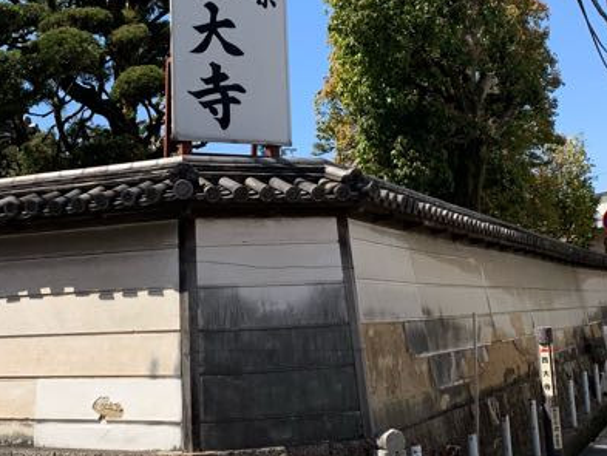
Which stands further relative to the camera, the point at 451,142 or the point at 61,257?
the point at 451,142

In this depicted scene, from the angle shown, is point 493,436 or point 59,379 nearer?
point 59,379

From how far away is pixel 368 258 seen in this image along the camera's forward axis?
9371 millimetres

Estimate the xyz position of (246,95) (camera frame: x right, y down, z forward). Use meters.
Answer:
(-0.63, -1.47, 9.40)

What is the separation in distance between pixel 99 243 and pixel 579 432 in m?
10.9

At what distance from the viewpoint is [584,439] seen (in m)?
16.5

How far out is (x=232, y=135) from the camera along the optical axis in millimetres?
9239

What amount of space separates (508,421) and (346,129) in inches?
462

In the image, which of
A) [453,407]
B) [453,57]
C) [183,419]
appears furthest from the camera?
[453,57]

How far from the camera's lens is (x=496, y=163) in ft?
69.6

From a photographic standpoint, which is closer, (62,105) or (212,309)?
(212,309)

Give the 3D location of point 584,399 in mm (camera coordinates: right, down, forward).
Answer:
(5322, 3239, 17759)

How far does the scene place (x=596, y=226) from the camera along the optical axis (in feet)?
105

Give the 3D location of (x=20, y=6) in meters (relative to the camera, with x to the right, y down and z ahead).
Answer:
(-6.38, -4.99, 18.52)

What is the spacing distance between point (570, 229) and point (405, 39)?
44.1 ft

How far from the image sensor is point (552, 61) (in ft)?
70.9

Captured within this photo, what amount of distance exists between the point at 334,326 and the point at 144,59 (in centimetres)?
1289

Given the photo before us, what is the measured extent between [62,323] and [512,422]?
788 cm

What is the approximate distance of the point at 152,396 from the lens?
795 centimetres

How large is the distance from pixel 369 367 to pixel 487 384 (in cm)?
456

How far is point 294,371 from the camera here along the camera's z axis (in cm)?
836

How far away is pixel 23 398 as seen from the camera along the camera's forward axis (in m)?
8.36

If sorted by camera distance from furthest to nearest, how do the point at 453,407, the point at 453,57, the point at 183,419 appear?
the point at 453,57 → the point at 453,407 → the point at 183,419
